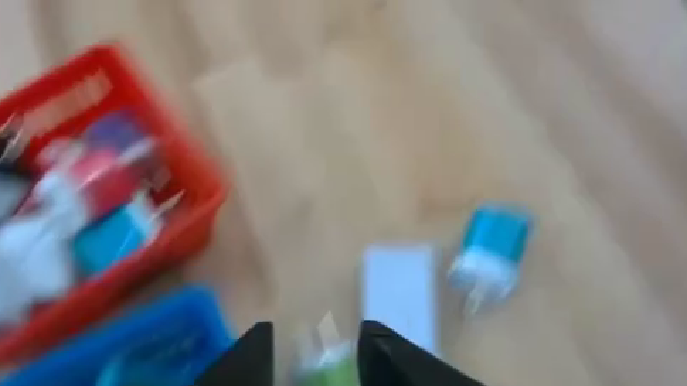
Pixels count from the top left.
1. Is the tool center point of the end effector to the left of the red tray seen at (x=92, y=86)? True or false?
False
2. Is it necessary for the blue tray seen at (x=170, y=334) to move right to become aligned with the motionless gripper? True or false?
True
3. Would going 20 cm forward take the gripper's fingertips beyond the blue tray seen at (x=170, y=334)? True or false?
True
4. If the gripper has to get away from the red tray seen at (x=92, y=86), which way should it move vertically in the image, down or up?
Down
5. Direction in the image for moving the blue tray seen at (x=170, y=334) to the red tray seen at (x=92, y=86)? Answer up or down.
Up
